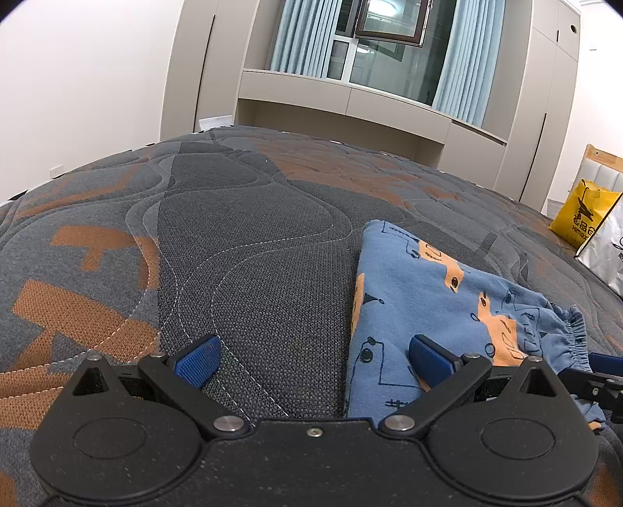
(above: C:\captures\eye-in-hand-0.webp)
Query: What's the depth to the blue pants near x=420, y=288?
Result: Approximately 7.3 inches.
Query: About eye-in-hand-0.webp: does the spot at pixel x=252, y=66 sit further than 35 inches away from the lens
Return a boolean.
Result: True
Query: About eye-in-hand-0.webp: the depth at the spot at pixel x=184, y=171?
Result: 16.5 inches from the camera.
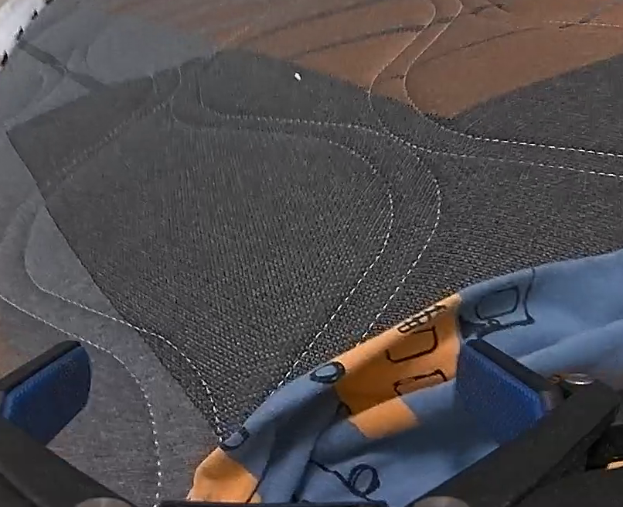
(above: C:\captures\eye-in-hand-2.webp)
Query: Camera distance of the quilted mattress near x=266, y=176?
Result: Roughly 12.6 inches from the viewpoint.
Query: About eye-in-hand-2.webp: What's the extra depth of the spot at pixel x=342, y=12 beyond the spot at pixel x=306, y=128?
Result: Close to 5.4 inches.
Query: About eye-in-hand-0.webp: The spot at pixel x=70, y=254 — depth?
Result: Estimated at 6.7 inches.
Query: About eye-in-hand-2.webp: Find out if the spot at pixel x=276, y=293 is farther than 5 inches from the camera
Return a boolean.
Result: True
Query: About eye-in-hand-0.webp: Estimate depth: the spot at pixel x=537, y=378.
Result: 2.9 inches or so.
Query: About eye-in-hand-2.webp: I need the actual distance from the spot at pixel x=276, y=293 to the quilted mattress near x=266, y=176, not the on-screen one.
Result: About 3.6 inches apart.
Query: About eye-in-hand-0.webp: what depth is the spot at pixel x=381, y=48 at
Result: The camera is 78.2 inches from the spot at pixel x=381, y=48.
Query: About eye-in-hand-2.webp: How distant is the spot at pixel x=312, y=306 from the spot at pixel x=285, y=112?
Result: Roughly 6.8 inches in a straight line.
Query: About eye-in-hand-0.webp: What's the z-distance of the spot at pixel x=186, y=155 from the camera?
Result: 20.3 inches, roughly.
